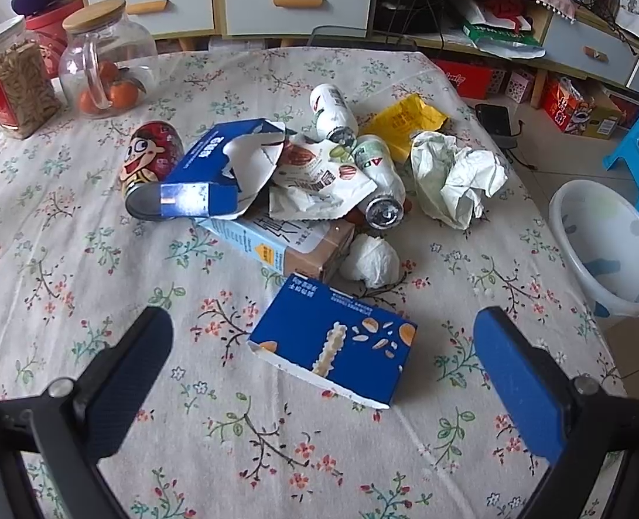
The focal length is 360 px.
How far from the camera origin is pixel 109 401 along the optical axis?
7.2cm

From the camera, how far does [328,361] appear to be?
0.206 metres

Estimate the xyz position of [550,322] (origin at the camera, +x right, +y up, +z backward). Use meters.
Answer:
(0.186, -0.058, -0.247)

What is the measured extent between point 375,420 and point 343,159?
0.606 feet

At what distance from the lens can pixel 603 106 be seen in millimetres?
888

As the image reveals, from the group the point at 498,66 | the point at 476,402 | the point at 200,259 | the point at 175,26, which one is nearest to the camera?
the point at 476,402

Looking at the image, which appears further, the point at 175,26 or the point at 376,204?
the point at 175,26

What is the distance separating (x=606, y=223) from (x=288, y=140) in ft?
1.448

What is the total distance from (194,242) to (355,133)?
0.169 m

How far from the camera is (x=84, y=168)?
12.32 inches

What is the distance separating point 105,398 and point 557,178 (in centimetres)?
108.4

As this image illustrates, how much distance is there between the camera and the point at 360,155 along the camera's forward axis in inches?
11.25

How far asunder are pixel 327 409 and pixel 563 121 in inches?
48.94

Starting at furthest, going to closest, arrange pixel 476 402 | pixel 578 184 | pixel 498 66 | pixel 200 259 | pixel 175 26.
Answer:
pixel 498 66
pixel 175 26
pixel 578 184
pixel 200 259
pixel 476 402

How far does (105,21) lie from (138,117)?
0.413 ft

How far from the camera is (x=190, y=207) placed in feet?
0.781

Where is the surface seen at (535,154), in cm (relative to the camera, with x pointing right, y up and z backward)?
(64.1, 28.9, -89.3)

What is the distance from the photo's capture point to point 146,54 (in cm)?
35.9

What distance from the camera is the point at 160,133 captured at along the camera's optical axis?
28.5 cm

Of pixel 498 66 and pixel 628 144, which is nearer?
pixel 628 144

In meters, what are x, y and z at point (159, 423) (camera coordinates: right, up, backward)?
(-0.100, -0.108, -0.197)

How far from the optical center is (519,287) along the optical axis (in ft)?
0.874

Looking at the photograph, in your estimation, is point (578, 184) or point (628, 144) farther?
point (628, 144)
